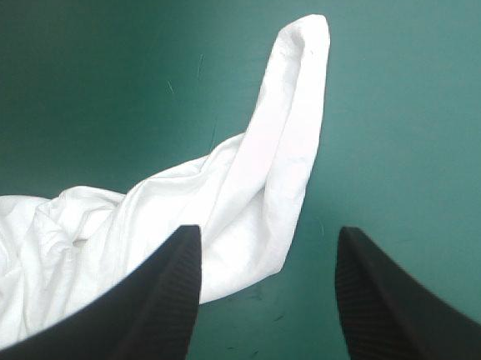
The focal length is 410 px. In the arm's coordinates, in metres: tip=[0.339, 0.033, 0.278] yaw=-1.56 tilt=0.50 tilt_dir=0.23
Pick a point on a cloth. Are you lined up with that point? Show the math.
Cloth: at (67, 246)
Going straight down, the gripper lands at: (295, 222)
Error right in the picture ~ -0.180 m
Error up in the picture ~ -0.022 m
Picture right, in the arm's axes = (cos(yaw), sin(yaw)) = (cos(-1.56), sin(-1.56)) = (0.011, -1.000)
Picture up, in the arm's axes = (-sin(yaw), cos(yaw)) = (1.000, 0.011)
Move = error right * picture right + error up * picture up = -0.180 * (0.011, -1.000) + (-0.022) * (1.000, 0.011) = (-0.024, 0.180) m
Goal = tip + move = (0.339, 0.033) + (-0.024, 0.180) = (0.315, 0.213) m
Length of the move = sqrt((-0.024)**2 + 0.180**2) = 0.182 m
Lined up (within 0.02 m)? 0.182 >= 0.02, so no
